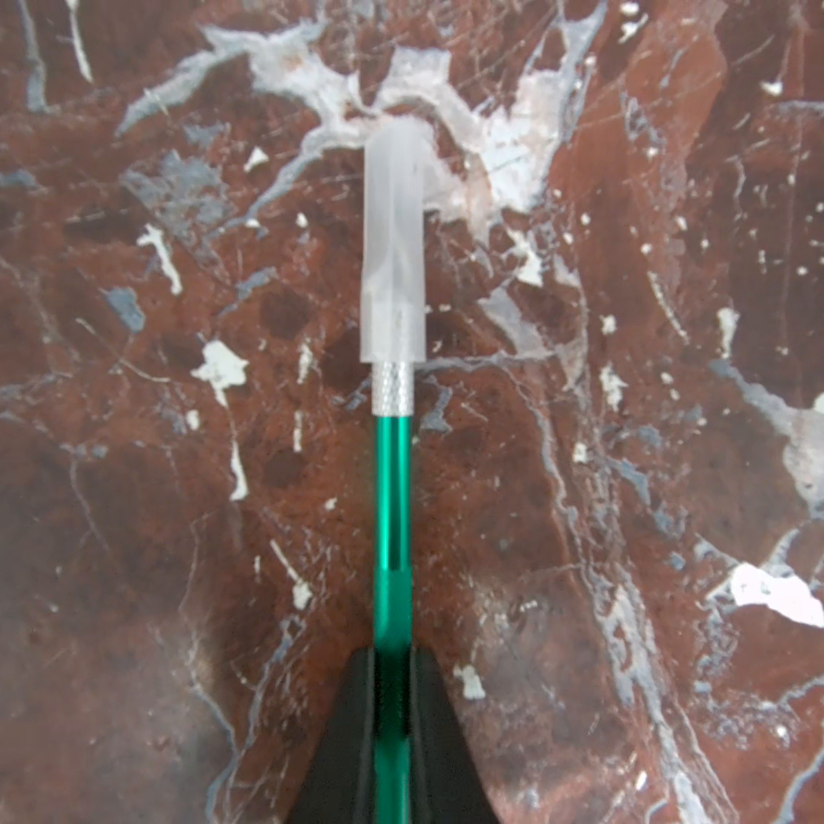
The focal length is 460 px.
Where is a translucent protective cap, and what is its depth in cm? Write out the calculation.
Location: (400, 144)
Opposite edges: (392, 362), (399, 119)
Size in pixels = sqrt((399 - 392)**2 + (362 - 119)**2) = 243 px
Physical size ~ 4.6 cm
Depth = focal length * physical size / size in pixels = 460 * 4.6 / 243 = 8.7 cm
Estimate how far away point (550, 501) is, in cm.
10.0
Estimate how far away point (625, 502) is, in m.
0.10
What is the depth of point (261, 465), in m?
0.09
